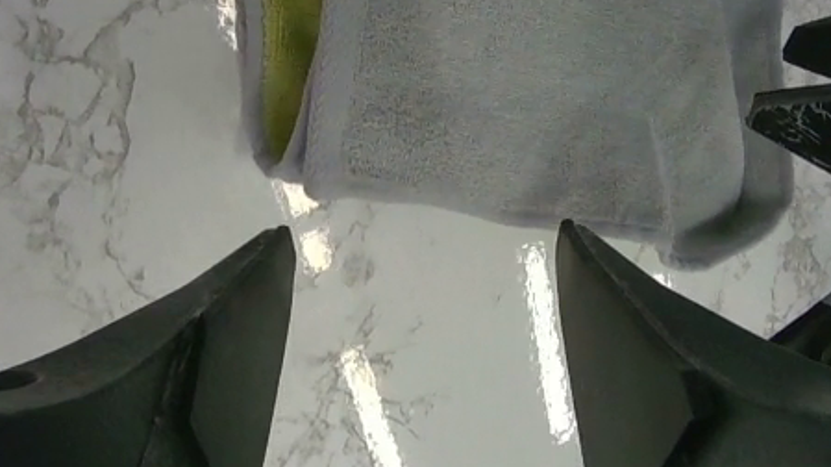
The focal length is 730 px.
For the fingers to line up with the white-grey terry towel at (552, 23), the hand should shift 4.4 cm to the right.
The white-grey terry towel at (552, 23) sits 24.8 cm from the camera.
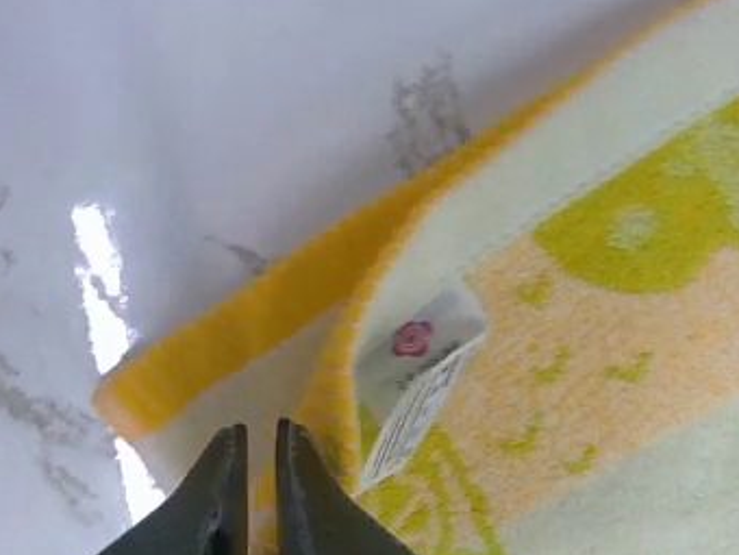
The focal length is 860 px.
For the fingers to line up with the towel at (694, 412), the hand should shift 9.2 cm to the right.
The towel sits 17.9 cm from the camera.
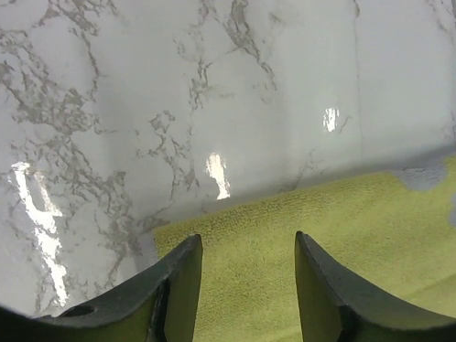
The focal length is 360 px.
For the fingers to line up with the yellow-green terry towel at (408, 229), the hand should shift 11.0 cm to the right.
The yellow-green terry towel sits 24.6 cm from the camera.
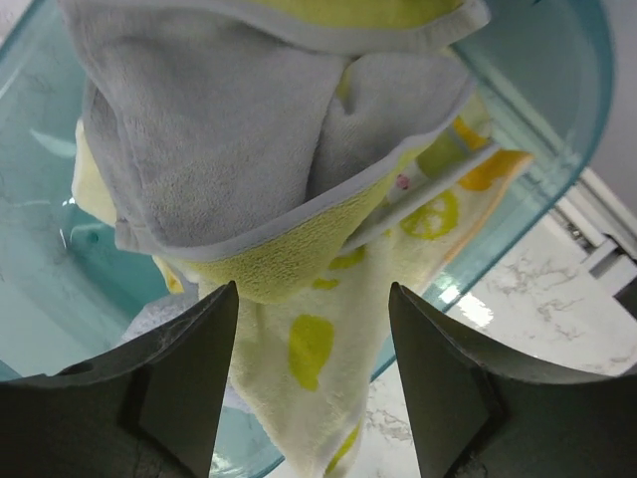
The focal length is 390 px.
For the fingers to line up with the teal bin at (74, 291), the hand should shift 18.5 cm to the left.
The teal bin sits 29.7 cm from the camera.
